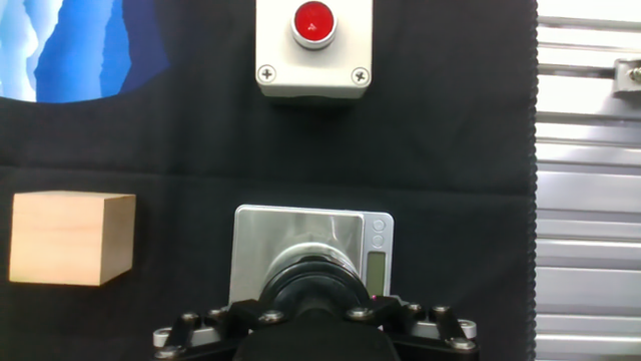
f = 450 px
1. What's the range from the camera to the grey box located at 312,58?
11.4 inches
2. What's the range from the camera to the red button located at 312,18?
10.9 inches
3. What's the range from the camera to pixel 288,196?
14.6 inches
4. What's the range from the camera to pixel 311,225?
14.2 inches
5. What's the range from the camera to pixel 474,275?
14.9 inches
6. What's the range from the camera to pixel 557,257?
15.1 inches
